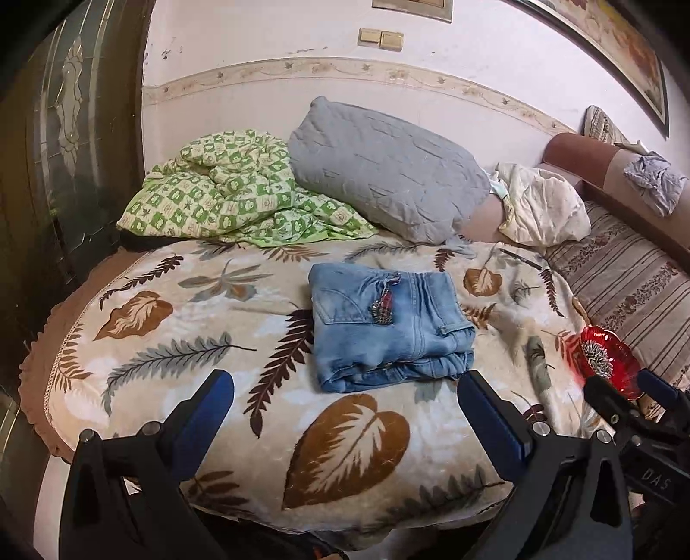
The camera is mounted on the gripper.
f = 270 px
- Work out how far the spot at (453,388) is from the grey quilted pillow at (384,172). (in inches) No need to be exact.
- approx 21 in
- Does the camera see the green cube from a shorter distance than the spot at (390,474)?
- This image doesn't seem to have a green cube in it.
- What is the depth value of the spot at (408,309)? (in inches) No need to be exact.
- Close to 14 in.
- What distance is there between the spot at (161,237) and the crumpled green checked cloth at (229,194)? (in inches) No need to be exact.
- approx 8 in
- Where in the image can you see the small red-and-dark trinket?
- (384,306)
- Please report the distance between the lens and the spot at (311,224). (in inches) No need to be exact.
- About 25 in from the camera.
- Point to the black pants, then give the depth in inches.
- I can't spot any black pants.
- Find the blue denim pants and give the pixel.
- (388,328)
